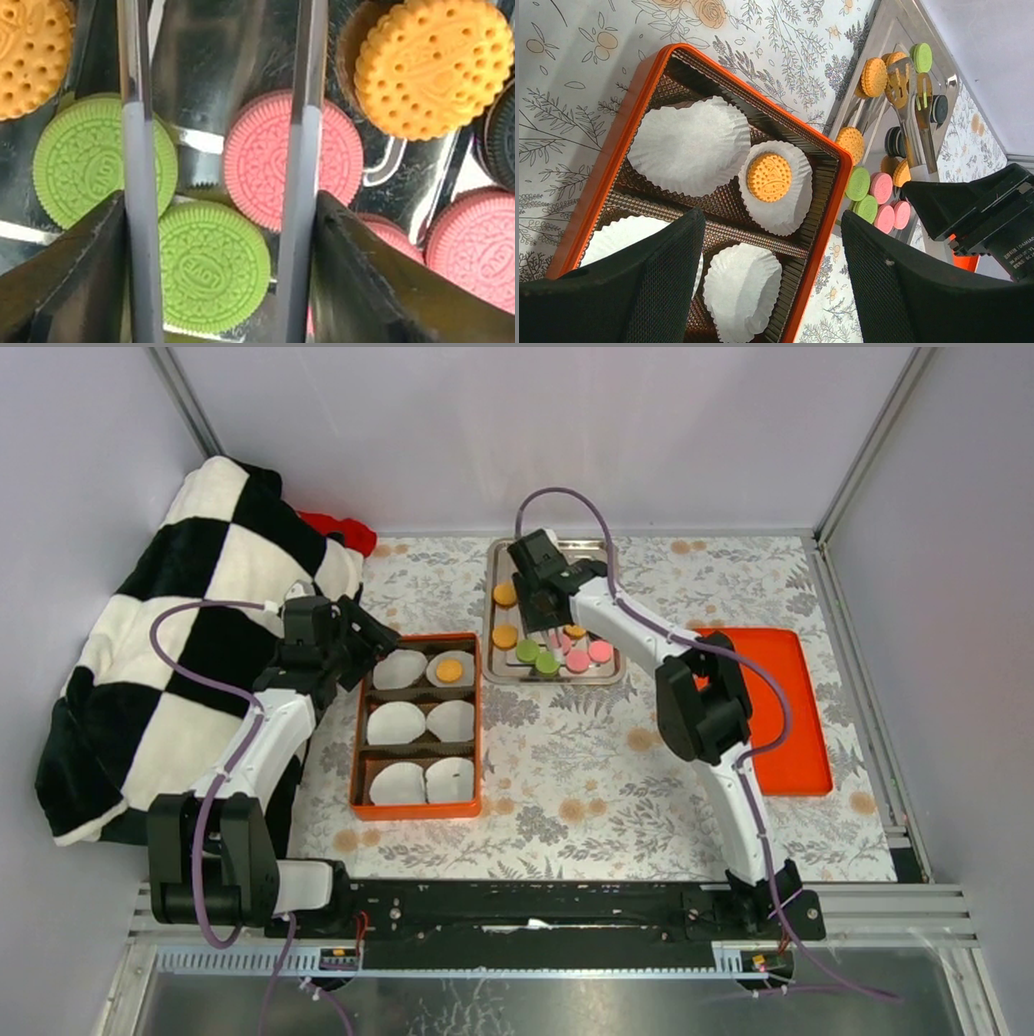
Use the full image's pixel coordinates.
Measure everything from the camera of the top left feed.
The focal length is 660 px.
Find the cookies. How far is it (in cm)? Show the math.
Pixel: (433, 62)
Edges: (339, 83), (514, 49)
Size in pixels = sqrt((514 - 339)^2 + (83 - 49)^2) = 178 px
Physical size ≈ 5.3 cm
Depth = focal length * physical size / size in pixels = 660 * 5.3 / 178 = 19.7 cm
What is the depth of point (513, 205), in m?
0.21
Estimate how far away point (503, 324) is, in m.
0.07
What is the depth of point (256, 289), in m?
0.21
